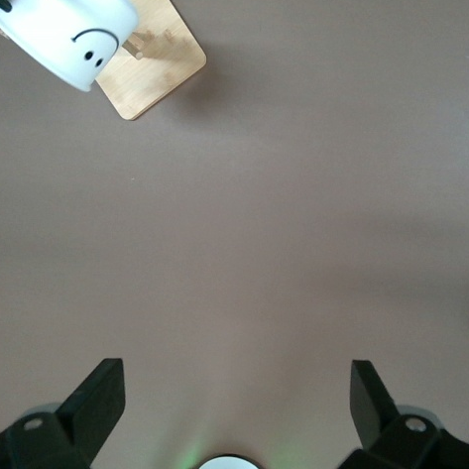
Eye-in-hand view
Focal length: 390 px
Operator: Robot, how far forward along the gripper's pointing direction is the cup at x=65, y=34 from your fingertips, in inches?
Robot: 6.4
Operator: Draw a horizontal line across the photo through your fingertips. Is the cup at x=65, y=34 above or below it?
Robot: above
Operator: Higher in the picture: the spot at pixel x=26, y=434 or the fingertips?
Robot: the fingertips
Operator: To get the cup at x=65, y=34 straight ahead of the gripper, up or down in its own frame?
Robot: up
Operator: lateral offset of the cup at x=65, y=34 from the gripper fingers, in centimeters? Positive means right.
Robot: -14.9
